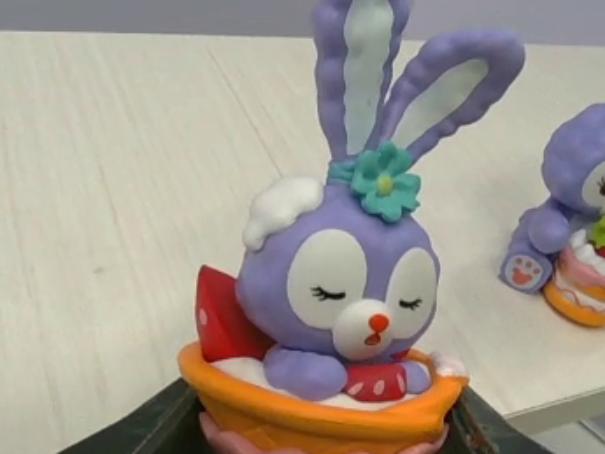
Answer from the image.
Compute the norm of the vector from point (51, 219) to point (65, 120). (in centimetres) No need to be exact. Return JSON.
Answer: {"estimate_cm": 5}
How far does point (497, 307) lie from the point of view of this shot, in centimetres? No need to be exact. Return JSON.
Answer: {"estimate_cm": 20}
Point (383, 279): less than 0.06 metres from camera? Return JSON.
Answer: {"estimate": false}
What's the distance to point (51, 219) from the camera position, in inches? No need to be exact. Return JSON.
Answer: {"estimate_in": 7}
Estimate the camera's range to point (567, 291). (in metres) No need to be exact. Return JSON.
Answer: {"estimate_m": 0.19}
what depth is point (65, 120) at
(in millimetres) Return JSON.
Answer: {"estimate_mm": 224}
